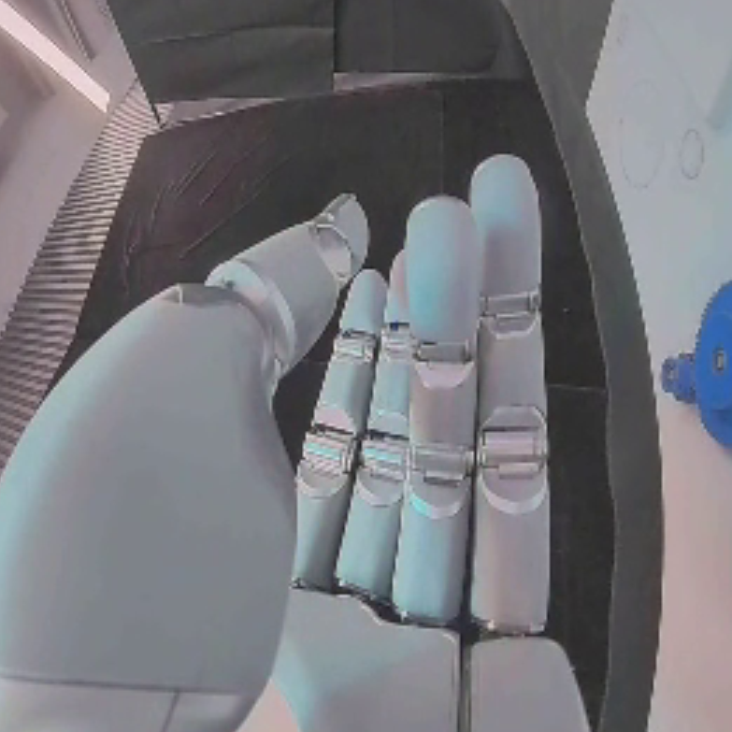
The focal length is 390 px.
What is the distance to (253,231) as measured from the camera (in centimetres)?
91.8

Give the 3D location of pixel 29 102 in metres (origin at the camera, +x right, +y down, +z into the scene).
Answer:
(-1.743, -1.210, 1.336)

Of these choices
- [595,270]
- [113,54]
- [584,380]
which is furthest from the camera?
[113,54]

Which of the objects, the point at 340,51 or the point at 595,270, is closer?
the point at 595,270

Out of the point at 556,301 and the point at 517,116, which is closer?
the point at 556,301

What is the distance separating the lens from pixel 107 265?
96.3cm

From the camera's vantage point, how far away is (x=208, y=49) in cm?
98.2

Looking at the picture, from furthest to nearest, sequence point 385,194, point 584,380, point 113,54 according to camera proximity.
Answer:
point 113,54 → point 385,194 → point 584,380

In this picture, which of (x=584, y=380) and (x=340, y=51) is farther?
(x=340, y=51)

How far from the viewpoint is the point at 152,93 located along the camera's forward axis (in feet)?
3.58

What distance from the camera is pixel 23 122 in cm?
131.7

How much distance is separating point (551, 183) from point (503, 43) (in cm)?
37.0

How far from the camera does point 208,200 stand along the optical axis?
99.2 centimetres

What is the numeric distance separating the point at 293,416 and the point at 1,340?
113.6 cm

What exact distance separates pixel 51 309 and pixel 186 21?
2.856 feet

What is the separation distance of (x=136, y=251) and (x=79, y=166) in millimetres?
761

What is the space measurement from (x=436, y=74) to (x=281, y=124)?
19.18 inches

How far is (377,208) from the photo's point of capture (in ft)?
2.93

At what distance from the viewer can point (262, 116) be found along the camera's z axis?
3.630ft

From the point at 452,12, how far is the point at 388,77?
0.862 ft

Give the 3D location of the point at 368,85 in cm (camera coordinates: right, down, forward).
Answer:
(4.2, -69.7, 109.4)

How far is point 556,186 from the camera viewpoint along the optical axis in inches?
34.56

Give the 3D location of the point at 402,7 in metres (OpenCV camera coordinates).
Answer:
(0.147, -0.778, 0.897)
